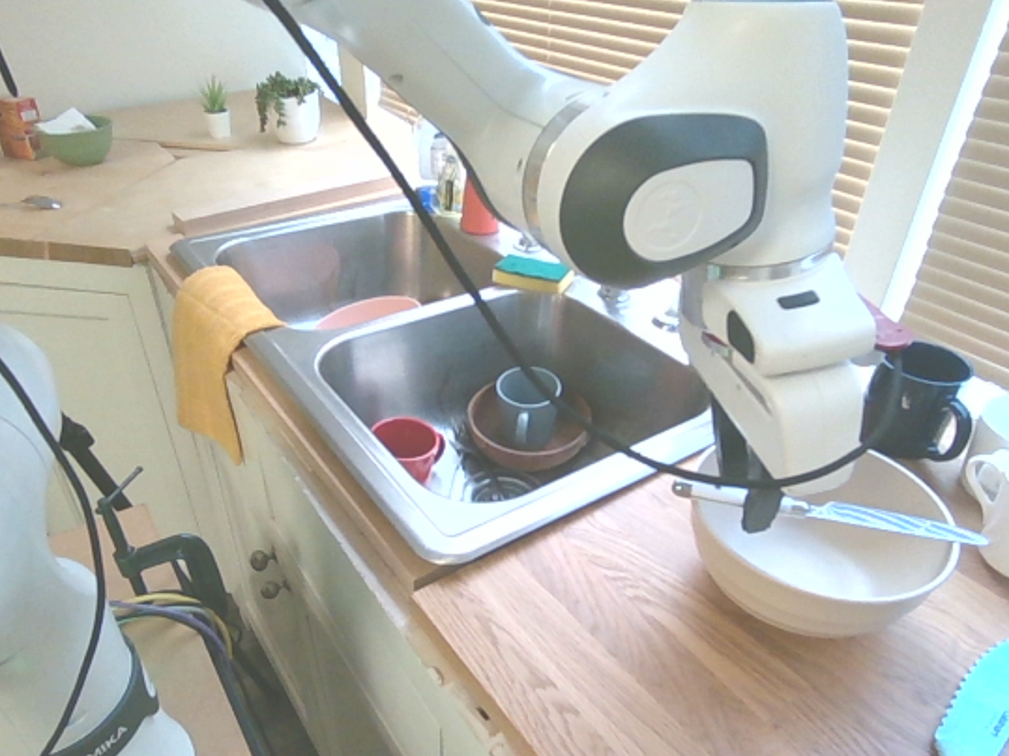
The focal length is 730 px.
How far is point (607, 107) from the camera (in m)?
0.350
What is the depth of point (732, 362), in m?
0.475
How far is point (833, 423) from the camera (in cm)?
39.8
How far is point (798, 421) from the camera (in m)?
0.396
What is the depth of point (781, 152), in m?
0.367
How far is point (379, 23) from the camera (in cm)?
37.0
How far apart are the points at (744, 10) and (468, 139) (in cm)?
15.9
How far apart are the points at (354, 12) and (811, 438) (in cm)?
32.1
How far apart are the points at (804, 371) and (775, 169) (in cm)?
10.6
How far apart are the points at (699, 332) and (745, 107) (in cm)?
20.1
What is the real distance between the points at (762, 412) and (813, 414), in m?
0.045
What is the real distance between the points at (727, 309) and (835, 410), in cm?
8.0
